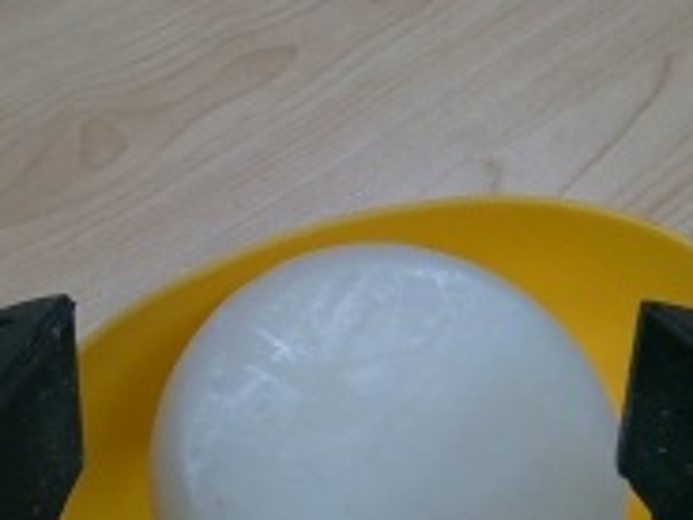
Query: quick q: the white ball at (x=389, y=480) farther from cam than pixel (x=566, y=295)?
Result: no
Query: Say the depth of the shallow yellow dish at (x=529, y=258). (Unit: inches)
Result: ~5.5 in
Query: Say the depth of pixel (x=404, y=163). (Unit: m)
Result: ~0.208 m
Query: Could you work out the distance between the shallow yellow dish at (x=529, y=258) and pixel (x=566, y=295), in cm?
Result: ~0.9 cm
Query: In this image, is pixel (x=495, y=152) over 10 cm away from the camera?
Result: yes
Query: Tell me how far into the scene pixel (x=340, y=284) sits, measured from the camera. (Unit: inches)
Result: ~4.6 in
